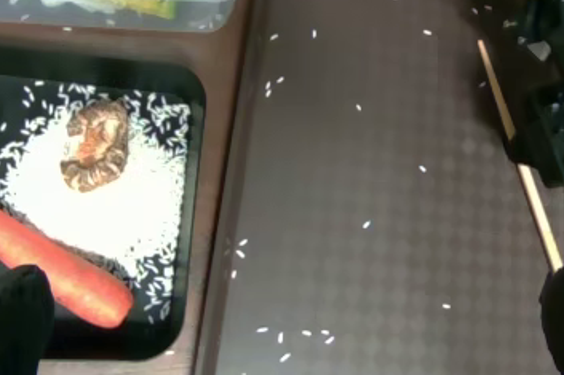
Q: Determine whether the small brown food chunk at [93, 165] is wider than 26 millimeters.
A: yes
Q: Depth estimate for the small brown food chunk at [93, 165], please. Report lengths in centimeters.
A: 33.4
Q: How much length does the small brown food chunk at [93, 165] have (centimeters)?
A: 5.8
